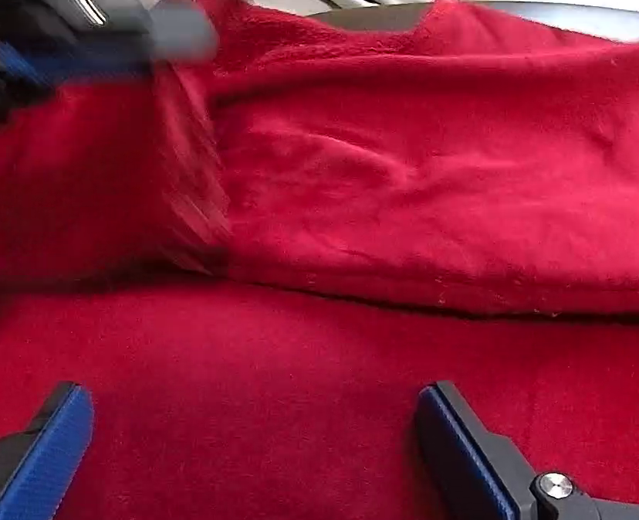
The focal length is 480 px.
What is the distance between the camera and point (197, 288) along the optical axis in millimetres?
155

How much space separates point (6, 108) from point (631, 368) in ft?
0.68

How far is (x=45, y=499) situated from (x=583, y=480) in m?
0.12

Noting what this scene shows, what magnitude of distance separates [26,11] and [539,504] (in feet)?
0.49

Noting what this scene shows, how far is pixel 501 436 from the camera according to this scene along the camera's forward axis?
0.293 ft

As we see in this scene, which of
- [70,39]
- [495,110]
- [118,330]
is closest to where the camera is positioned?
[70,39]

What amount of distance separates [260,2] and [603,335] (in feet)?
1.99

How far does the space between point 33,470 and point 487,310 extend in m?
0.12

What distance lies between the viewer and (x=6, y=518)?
0.06 metres

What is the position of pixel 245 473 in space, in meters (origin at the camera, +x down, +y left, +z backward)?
(0.053, 0.017, -0.108)

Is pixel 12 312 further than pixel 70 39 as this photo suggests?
Yes

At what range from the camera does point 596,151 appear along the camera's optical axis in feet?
0.52

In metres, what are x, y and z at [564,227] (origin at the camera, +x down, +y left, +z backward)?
(-0.009, -0.074, -0.129)

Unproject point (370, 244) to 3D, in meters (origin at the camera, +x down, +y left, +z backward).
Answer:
(-0.005, -0.015, -0.143)

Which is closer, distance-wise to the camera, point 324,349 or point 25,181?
point 324,349

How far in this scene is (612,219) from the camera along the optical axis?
0.417 feet

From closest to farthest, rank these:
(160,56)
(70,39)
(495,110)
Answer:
(70,39)
(160,56)
(495,110)

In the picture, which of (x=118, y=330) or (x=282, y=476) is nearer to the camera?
(x=282, y=476)

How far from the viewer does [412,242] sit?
139mm

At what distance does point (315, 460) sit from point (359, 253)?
61 mm

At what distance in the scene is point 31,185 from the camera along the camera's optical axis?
197 millimetres

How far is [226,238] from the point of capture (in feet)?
0.52

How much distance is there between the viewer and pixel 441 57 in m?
0.19
